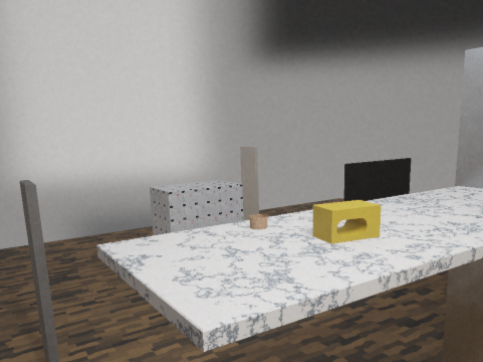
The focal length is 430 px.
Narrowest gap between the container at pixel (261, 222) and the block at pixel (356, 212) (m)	0.133
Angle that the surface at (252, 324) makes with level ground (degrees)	90
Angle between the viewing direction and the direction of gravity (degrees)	83
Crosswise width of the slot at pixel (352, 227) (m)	0.036
